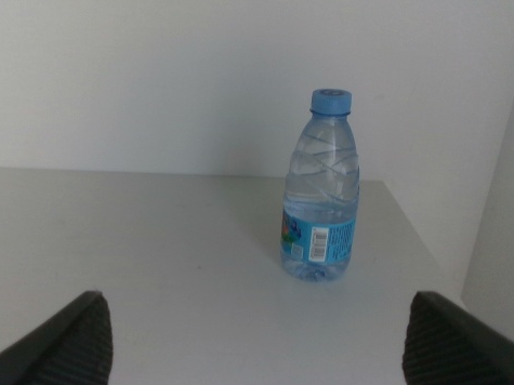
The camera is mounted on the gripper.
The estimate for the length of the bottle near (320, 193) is 169 mm.
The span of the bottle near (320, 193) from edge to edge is 63 mm.
